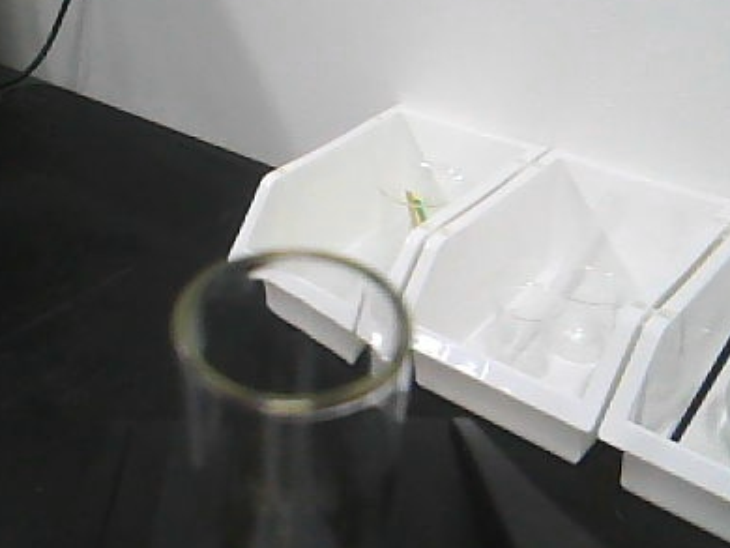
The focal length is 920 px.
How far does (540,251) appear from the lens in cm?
77.4

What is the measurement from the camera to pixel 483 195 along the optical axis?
71.7 centimetres

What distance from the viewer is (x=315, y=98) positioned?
3.011 ft

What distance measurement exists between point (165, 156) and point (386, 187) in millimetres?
302

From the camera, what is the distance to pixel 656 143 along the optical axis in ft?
2.38

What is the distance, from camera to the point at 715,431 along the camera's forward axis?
0.63 metres

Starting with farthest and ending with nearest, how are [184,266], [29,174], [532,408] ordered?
[29,174]
[184,266]
[532,408]

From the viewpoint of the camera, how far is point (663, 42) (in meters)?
0.69

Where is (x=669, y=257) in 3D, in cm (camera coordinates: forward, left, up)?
(74.6, -23.5, 1.4)

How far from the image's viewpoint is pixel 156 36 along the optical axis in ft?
3.35

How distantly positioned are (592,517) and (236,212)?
46.4cm

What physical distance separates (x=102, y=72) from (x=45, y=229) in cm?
31.4

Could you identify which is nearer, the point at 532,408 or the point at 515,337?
the point at 532,408

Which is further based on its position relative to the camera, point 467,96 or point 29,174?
point 29,174

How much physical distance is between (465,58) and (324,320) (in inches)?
11.21

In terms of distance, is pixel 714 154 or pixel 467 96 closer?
pixel 714 154

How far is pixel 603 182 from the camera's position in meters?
0.76

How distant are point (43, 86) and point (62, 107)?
0.252ft

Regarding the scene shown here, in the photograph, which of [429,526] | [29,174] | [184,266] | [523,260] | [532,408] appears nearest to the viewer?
[429,526]

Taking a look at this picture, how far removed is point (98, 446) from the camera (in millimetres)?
638

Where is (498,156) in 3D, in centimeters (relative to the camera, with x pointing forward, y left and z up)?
(79.9, -11.4, 10.1)

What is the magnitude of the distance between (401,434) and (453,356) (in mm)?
539

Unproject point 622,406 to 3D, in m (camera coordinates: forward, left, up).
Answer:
(0.576, -0.153, -0.079)
